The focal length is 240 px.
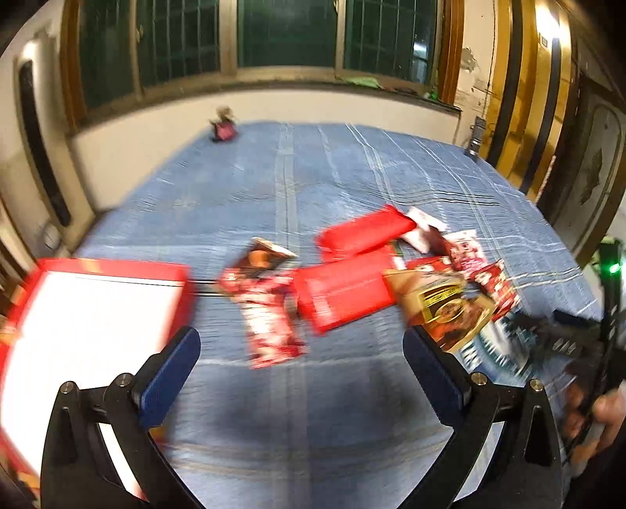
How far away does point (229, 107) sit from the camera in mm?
1099

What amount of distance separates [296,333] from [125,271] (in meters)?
0.184

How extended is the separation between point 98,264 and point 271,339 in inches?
8.14

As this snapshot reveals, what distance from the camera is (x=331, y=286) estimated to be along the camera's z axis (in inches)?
7.99

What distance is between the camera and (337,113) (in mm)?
1131

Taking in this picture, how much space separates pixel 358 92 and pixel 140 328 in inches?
53.42

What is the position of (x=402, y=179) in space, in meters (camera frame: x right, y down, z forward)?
(0.161, -0.123, 0.348)

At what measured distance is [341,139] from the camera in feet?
1.450

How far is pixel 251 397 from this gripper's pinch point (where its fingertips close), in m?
0.079

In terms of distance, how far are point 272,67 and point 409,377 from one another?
59.11 inches

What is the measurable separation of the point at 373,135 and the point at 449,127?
3.670ft

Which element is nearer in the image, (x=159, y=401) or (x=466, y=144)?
(x=159, y=401)

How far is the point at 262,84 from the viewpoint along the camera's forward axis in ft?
3.359

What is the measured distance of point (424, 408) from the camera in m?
0.141

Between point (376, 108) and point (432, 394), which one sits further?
point (376, 108)

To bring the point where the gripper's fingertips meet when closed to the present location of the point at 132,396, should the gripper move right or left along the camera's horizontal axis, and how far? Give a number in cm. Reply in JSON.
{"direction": "left", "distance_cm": 5.5}

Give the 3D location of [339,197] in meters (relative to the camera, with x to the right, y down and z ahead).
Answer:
(0.048, -0.074, 0.291)

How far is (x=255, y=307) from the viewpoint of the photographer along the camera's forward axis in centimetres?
19.6

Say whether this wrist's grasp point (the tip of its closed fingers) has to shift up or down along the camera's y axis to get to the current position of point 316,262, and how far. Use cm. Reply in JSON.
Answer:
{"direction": "up", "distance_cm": 2.9}

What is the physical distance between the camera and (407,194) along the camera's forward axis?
0.329 m

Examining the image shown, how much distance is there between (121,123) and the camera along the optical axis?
105.9 centimetres

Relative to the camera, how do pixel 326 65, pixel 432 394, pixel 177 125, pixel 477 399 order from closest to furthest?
pixel 477 399, pixel 432 394, pixel 326 65, pixel 177 125

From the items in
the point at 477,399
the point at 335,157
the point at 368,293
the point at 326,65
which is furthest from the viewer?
the point at 326,65

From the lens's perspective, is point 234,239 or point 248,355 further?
point 234,239

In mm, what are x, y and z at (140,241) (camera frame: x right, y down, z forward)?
(-210, -20, 264)

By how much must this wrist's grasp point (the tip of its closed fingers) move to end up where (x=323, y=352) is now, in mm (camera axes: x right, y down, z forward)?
(18, 41, 51)

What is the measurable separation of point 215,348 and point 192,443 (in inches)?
3.23
